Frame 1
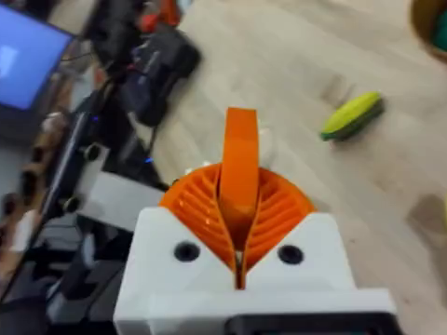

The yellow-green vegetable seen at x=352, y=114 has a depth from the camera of 45.6 centimeters.
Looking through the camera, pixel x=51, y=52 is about 146.1 centimeters away.
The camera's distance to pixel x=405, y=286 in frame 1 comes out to 38.2 centimeters.
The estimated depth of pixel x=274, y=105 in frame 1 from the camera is 60.3 centimeters.
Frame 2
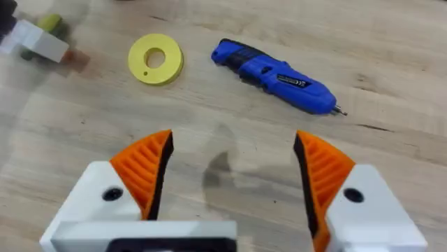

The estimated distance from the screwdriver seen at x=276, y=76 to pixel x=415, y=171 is 26.4 centimeters.
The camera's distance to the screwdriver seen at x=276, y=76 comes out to 38.7 centimeters.
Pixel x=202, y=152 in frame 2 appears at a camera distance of 41.3 centimeters.
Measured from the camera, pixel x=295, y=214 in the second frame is 39.2 centimeters away.
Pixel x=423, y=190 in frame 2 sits 39.1 centimeters from the camera.
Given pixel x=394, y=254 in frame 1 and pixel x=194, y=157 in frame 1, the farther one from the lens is pixel x=194, y=157 in frame 1.
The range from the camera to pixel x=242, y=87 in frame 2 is 42.9 centimeters.
